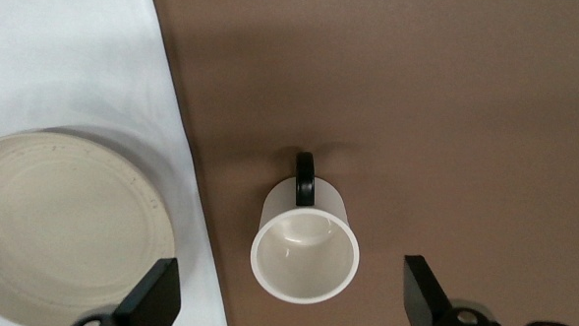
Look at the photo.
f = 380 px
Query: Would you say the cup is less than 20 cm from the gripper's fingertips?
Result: No
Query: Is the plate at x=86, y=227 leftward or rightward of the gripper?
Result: For the plate, it's left.
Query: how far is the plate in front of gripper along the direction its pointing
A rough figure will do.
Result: Close to 23 cm.
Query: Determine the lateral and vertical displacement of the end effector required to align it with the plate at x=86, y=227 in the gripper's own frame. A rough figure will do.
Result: It's 23 cm to the left and 7 cm down in the gripper's frame.
